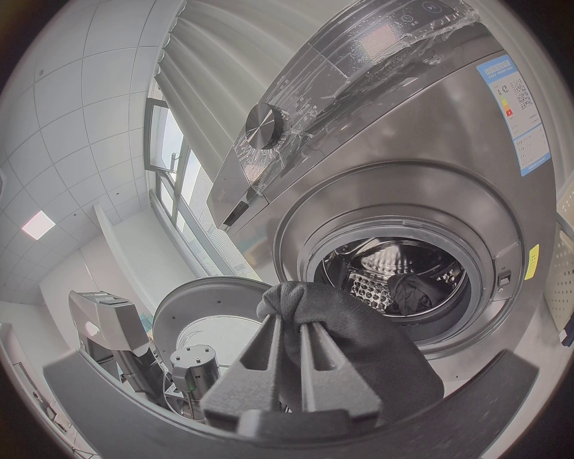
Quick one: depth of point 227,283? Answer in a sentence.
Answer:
Point 227,283 sits about 315 millimeters away.
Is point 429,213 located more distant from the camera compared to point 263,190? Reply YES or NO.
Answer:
NO
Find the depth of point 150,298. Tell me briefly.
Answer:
2422 millimeters or so.
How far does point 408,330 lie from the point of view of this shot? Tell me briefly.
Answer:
Roughly 261 millimeters from the viewpoint.
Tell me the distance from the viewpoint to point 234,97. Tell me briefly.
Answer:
Estimated at 710 millimeters.
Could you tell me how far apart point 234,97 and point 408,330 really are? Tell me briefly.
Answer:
Roughly 1251 millimeters.
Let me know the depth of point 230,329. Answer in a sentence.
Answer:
That's 293 millimeters.
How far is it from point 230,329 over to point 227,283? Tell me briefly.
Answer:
105 millimeters
